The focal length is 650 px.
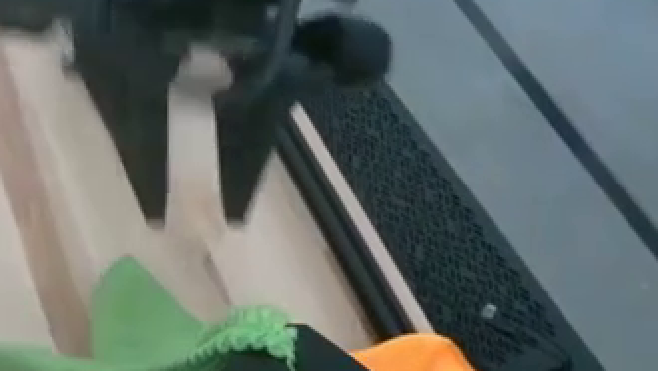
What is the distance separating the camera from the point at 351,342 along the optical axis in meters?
0.48

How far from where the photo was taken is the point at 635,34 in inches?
95.60

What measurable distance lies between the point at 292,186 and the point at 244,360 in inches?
18.20

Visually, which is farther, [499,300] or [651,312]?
[651,312]

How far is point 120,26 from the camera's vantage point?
240 mm

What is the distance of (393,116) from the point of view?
1029 mm

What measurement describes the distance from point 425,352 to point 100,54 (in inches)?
12.48

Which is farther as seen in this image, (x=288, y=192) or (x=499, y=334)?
(x=499, y=334)

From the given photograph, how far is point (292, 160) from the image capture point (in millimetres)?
555

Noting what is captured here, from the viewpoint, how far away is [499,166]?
1868 mm

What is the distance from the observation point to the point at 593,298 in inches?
67.08

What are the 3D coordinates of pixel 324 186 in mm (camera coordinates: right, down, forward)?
(-6, 2, 540)

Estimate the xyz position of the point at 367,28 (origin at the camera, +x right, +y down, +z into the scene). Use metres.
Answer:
(0.016, -0.073, 0.318)

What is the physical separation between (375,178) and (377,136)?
78 millimetres

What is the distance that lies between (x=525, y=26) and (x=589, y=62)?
228 millimetres

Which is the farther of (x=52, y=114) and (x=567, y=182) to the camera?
(x=567, y=182)

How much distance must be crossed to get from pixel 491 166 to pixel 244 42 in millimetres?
1641

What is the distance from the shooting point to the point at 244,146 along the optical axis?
0.979ft

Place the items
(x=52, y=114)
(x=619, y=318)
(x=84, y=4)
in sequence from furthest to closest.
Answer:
1. (x=619, y=318)
2. (x=52, y=114)
3. (x=84, y=4)

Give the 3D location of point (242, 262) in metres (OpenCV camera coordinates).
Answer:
(-0.067, 0.059, 0.493)

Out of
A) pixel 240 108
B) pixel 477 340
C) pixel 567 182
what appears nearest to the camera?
pixel 240 108

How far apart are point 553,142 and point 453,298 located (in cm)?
124.8

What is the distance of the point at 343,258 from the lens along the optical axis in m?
0.51
